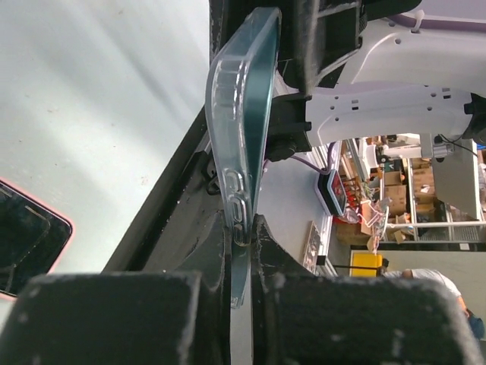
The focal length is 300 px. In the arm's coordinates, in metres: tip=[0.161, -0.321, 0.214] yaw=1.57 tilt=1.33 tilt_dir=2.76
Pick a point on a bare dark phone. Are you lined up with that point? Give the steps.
Bare dark phone: at (34, 233)
Where the gripper would land, going straight down: (53, 236)
Error right in the image: about -0.015 m
Error up in the image: about 0.001 m
Image right, in the arm's axes = (cos(yaw), sin(yaw)) = (cos(1.57), sin(1.57)) = (0.001, 1.000)
Image up, in the arm's axes = (-sin(yaw), cos(yaw)) = (-1.000, 0.001)
Move = error right * image right + error up * image up = -0.015 * (0.001, 1.000) + 0.001 * (-1.000, 0.001) = (-0.001, -0.015) m
Goal = tip + move = (0.161, -0.321) + (-0.001, -0.015) = (0.160, -0.336) m
Length of the move = sqrt((-0.001)^2 + (-0.015)^2) = 0.015 m
Lined up (within 0.02 m)? 0.015 < 0.02, so yes
